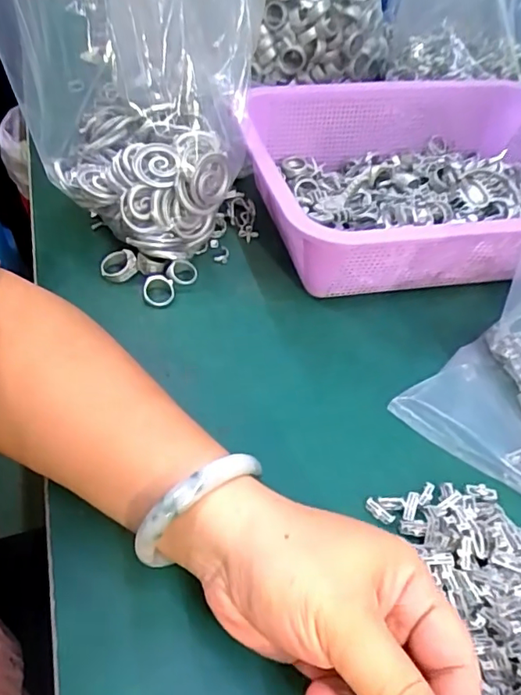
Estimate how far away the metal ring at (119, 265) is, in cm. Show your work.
Edge pixels: (100, 265), (137, 265)
True size ≈ 2.9 cm
Apparent size = 137 - 100 = 37 px
Focal length ≈ 540 px
Distance = focal length × true size / apparent size = 540 × 2.9 / 37 = 42.3 cm
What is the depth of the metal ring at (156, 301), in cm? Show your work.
Edge pixels: (158, 274), (158, 308)
True size ≈ 2.5 cm
Apparent size = 308 - 274 = 34 px
Distance = focal length × true size / apparent size = 540 × 2.5 / 34 = 39.7 cm
